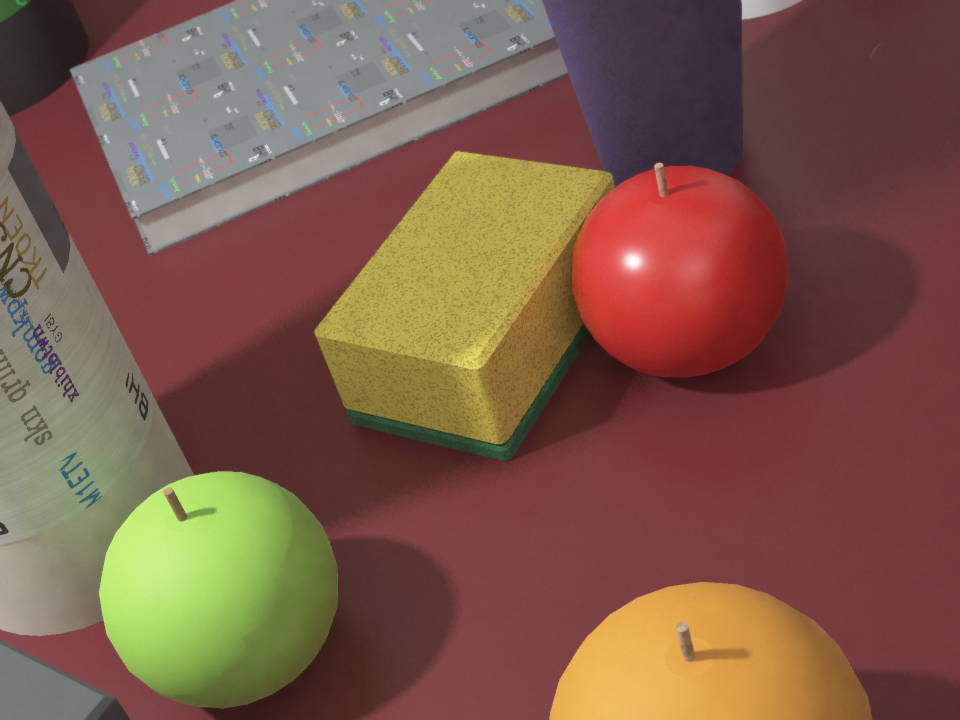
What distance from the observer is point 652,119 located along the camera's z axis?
50.9 centimetres

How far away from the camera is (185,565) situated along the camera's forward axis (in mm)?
386

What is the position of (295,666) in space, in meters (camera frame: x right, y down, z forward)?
(-0.047, 0.078, 0.401)

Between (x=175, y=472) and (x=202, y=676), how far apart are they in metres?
0.088

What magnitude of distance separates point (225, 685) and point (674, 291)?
6.22 inches

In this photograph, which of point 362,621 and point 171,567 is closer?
point 171,567

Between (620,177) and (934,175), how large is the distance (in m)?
0.102

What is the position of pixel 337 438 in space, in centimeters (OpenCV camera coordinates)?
(-4.4, 2.4, 48.7)

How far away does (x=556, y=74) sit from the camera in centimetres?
60.3

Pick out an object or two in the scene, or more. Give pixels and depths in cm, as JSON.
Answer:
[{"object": "sponge", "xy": [467, 306], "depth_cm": 45.5}]

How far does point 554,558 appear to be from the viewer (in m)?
0.432

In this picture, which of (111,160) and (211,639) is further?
(111,160)

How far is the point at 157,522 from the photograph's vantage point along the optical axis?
0.397 m

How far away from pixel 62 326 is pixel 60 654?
0.334ft

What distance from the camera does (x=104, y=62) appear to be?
0.657m

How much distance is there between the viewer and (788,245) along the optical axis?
1.653 ft

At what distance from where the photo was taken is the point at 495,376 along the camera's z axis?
1.458 feet

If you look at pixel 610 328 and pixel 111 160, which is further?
pixel 111 160
